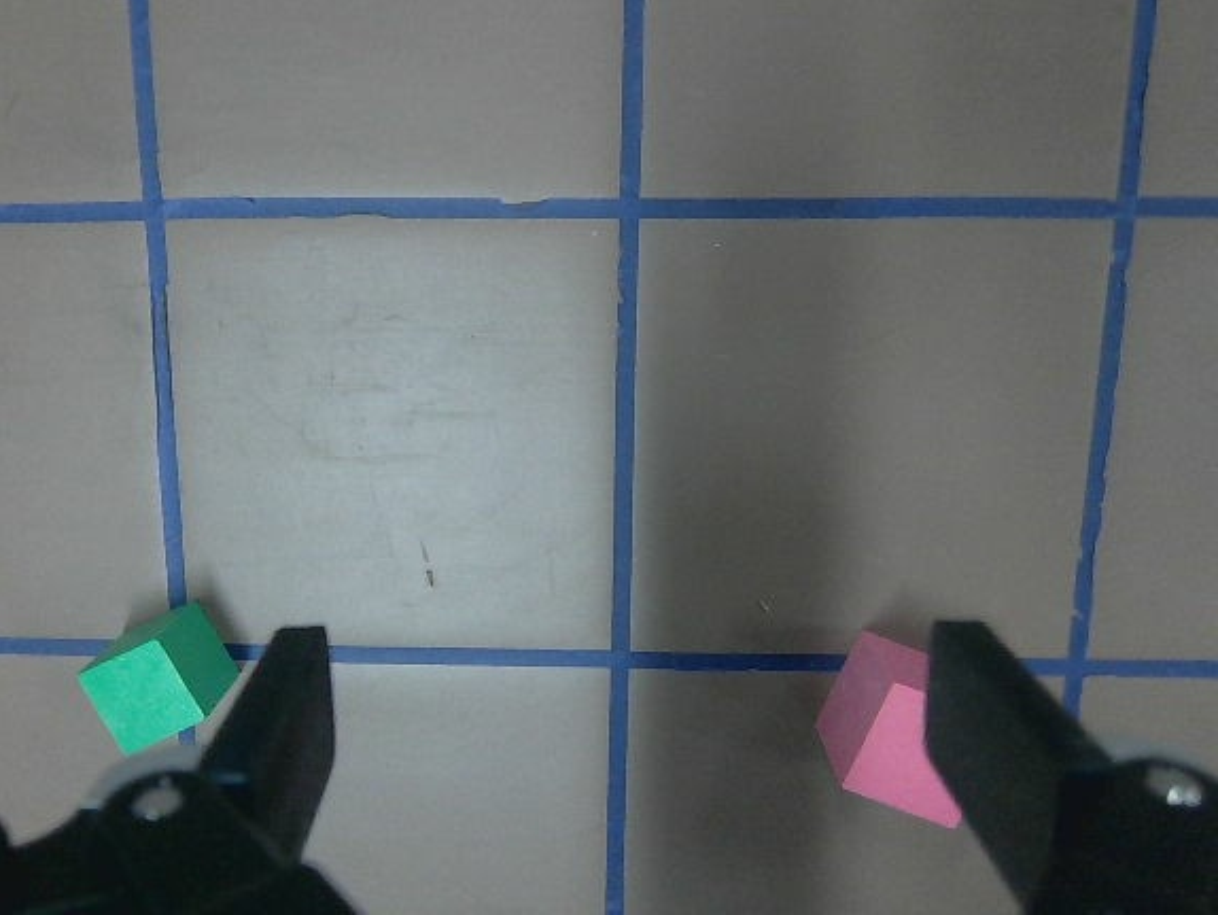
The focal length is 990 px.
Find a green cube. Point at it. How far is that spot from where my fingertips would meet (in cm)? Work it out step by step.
Where the fingertips would meet: pixel (627, 642), depth ~ 15.9 cm
Green cube: pixel (164, 676), depth ~ 49.5 cm
Forward = object depth - fingertip depth = 49.5 - 15.9 = 33.6 cm
Right of the fingertips ~ -20.7 cm
Down from the fingertips ~ 9.8 cm
Total distance = sqrt(forward**2 + right**2 + down**2) = sqrt(33.6**2 + (-20.7)**2 + 9.8**2) = 40.7 cm
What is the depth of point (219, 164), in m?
0.495
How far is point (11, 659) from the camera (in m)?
0.548
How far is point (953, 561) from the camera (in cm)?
51.7
